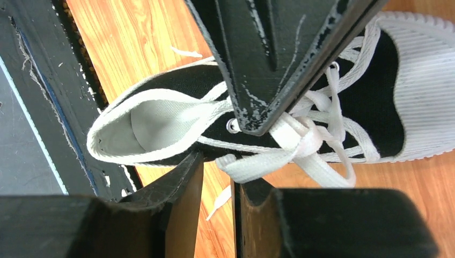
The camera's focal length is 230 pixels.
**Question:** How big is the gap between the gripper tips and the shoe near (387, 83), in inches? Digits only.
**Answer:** 4.2

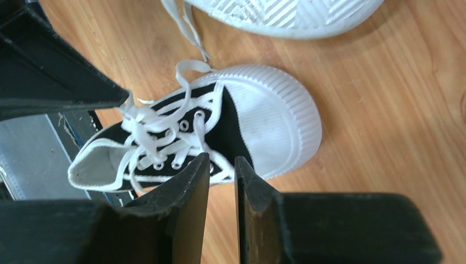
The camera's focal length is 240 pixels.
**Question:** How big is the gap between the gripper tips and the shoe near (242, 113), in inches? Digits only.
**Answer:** 1.5

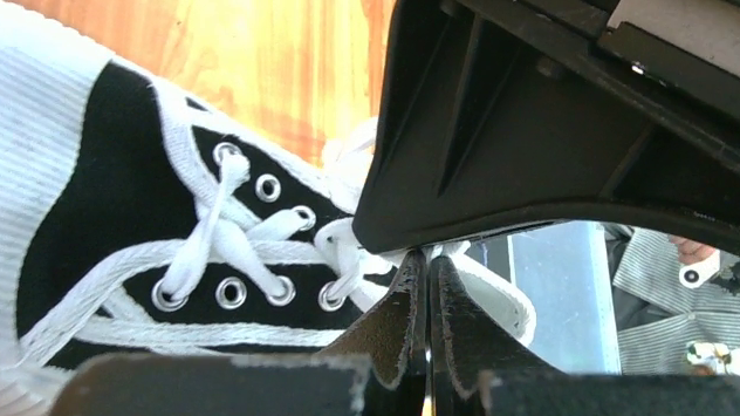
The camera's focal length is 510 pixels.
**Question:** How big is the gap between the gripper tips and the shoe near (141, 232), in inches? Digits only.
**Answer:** 3.0

